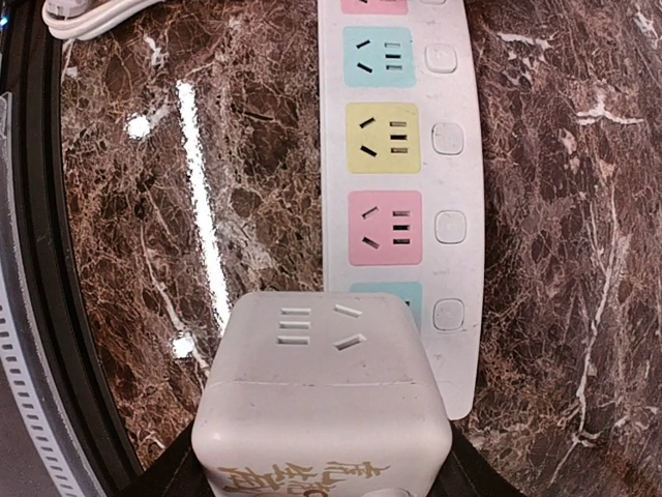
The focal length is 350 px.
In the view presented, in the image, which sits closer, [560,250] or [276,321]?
[276,321]

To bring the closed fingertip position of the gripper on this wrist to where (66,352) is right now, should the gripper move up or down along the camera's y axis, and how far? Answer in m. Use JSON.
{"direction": "down", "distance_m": 0.024}

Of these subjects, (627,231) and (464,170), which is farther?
(627,231)

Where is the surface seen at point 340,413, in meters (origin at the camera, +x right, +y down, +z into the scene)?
(0.004, 0.033, 0.067)

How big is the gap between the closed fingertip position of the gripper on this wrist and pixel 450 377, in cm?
9.6

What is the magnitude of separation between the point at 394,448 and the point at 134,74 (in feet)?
0.79

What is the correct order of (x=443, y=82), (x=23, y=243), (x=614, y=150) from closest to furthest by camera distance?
(x=443, y=82) < (x=614, y=150) < (x=23, y=243)

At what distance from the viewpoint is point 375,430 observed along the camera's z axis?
0.06 m

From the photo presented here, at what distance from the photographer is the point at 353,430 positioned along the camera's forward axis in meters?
0.06

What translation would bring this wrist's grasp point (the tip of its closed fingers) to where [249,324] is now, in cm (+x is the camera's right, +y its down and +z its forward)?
(-2.0, -3.1, 0.2)

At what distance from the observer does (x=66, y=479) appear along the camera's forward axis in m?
0.22

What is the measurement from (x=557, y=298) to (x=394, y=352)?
164mm

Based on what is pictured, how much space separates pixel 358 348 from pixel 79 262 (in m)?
0.21

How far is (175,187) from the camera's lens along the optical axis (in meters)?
0.19

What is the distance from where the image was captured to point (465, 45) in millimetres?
148

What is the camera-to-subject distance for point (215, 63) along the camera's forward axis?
18.5cm

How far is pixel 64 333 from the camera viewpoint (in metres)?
0.21

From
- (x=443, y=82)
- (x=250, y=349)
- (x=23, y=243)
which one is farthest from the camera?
(x=23, y=243)

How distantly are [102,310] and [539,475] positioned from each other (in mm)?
339

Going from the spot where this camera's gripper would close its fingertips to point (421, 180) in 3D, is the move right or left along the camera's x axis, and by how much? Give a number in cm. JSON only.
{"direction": "right", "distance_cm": 4.5}

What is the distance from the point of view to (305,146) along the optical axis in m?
0.19

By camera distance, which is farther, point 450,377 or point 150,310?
point 150,310

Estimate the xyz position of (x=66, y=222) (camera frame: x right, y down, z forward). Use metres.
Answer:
(-0.174, -0.018, 0.199)

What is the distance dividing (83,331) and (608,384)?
1.248 ft

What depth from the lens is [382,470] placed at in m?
0.06

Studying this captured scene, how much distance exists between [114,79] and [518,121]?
0.843 ft

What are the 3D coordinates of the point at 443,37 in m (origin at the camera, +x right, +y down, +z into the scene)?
(0.061, -0.105, 0.148)
